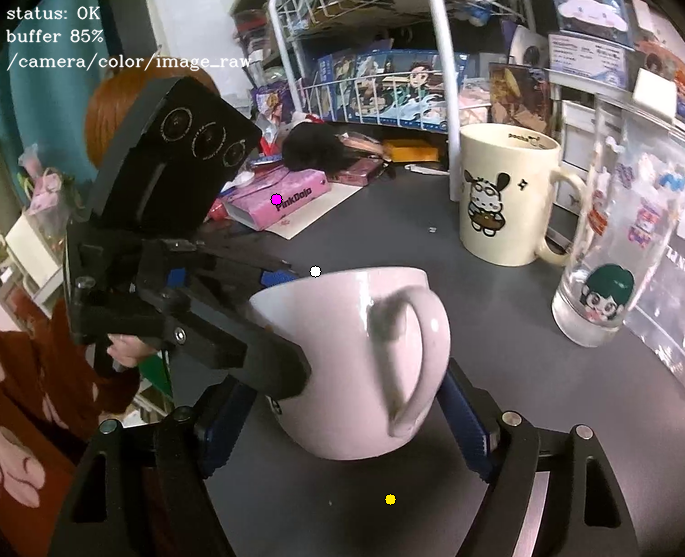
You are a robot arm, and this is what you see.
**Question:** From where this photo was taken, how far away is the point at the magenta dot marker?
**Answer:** Roughly 29.7 cm

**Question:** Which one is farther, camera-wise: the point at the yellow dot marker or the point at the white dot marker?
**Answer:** The point at the white dot marker

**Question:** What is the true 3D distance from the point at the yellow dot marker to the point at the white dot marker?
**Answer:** Roughly 17.9 cm

